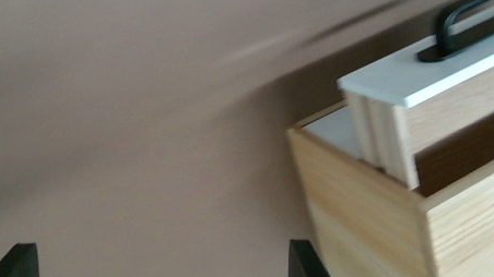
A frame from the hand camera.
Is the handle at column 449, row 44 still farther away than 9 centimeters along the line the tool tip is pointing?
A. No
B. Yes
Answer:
B. Yes
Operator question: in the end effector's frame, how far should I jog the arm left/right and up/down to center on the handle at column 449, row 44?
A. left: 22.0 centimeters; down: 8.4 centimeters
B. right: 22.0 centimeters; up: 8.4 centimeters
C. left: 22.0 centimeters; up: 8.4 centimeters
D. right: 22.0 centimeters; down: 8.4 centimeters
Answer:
B. right: 22.0 centimeters; up: 8.4 centimeters
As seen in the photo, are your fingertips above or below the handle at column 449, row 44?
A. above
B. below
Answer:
B. below
